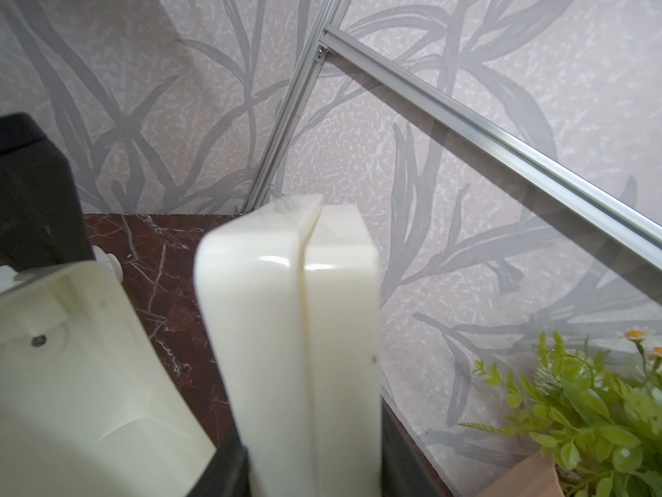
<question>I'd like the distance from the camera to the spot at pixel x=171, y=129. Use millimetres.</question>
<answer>492 mm</answer>
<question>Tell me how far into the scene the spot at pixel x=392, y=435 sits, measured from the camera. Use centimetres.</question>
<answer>6.8 cm</answer>
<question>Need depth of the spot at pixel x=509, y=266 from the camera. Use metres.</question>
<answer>0.406 m</answer>
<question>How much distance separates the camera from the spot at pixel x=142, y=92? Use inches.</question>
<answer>16.9 in</answer>
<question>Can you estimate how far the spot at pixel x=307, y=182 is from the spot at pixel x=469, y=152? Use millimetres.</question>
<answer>320 mm</answer>
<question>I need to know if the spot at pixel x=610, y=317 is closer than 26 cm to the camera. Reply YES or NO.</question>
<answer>NO</answer>
